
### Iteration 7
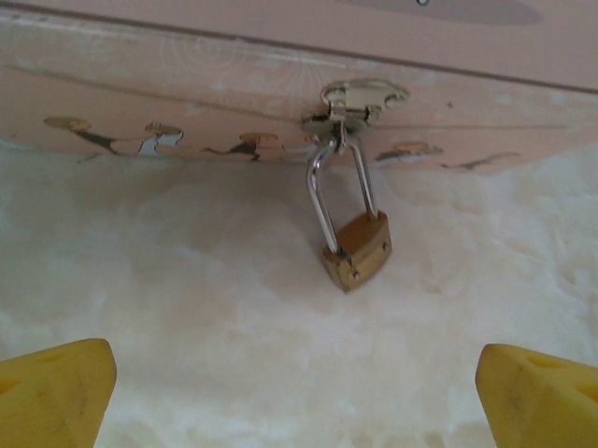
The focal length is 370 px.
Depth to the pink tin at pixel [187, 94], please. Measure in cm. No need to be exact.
The camera is 9 centimeters from the pink tin at pixel [187, 94].

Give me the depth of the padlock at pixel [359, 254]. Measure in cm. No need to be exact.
14 centimeters.


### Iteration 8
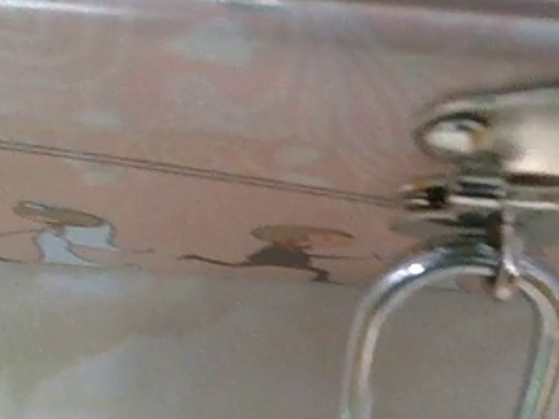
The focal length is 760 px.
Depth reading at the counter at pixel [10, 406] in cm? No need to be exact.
Around 13 centimeters.

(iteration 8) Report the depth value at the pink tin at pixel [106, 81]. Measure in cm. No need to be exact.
6 centimeters.

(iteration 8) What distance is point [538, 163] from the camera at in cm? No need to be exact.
It's about 6 centimeters away.


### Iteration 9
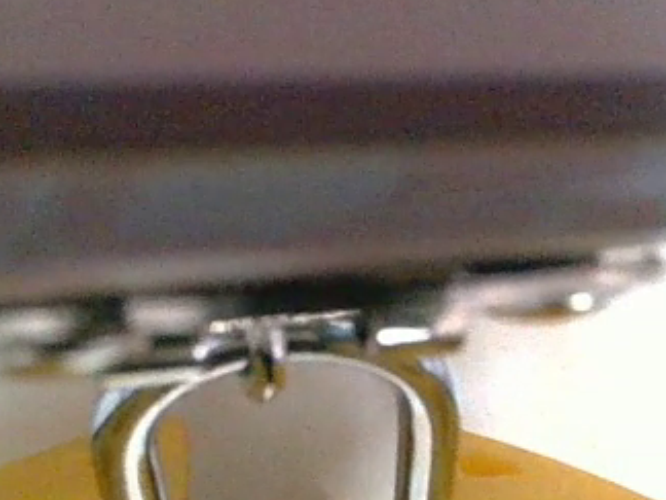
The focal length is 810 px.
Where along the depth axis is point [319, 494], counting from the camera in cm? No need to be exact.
Roughly 11 centimeters from the viewpoint.

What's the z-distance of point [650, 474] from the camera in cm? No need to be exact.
Maybe 12 centimeters.


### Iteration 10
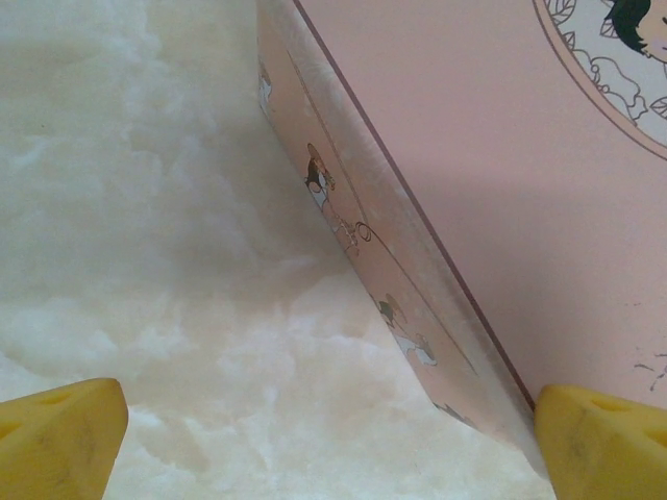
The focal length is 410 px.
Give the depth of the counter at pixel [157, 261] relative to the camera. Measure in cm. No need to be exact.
It's roughly 17 centimeters from the lens.

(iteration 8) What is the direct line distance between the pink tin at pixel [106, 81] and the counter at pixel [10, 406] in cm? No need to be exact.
I get 9 centimeters.

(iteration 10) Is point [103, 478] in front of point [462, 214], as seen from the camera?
yep

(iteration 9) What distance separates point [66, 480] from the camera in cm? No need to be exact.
It's about 8 centimeters away.

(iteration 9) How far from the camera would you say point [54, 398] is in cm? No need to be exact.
The depth is 10 centimeters.

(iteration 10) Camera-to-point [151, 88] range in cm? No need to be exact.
It's about 18 centimeters away.

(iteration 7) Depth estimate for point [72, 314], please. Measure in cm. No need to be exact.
About 14 centimeters from the camera.

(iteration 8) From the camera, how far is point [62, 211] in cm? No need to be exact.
The camera is 10 centimeters from point [62, 211].

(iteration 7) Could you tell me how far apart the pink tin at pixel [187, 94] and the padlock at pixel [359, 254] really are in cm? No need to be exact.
roughly 9 centimeters

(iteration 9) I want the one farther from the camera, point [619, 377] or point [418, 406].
Point [619, 377], by depth.

